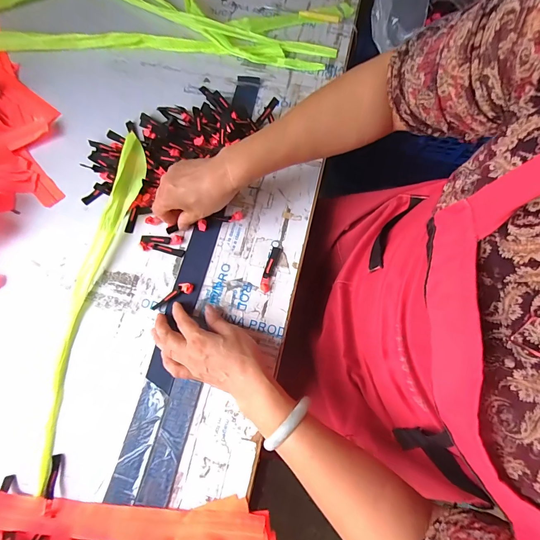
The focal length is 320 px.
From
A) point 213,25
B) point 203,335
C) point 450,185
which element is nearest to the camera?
point 450,185

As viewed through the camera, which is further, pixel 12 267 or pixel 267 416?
pixel 12 267

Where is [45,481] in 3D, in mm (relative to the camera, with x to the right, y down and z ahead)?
(-270, 255, 382)

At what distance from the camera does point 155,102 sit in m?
0.529

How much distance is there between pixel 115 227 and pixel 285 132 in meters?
0.275

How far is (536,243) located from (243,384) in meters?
0.289

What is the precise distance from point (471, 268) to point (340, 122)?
0.722ft

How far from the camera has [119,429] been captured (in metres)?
0.405

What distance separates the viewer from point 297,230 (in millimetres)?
466

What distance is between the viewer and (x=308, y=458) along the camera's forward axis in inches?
12.62

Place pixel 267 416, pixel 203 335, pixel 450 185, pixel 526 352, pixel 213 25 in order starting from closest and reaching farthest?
1. pixel 526 352
2. pixel 450 185
3. pixel 267 416
4. pixel 203 335
5. pixel 213 25

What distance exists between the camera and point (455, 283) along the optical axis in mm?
228

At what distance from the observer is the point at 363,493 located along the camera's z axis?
293mm

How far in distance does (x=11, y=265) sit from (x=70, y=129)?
0.236m

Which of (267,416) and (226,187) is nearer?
(267,416)

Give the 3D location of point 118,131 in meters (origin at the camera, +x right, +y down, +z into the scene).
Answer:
(-0.246, -0.224, 0.514)

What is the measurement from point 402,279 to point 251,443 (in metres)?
0.271

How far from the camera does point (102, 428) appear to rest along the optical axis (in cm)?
40.5

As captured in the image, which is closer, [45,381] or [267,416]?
[267,416]

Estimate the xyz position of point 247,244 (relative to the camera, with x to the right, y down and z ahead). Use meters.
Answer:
(-0.032, -0.037, 0.462)

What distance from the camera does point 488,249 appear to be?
22.3 centimetres

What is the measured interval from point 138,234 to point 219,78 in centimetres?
30.0

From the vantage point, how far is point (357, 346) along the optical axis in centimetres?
42.1
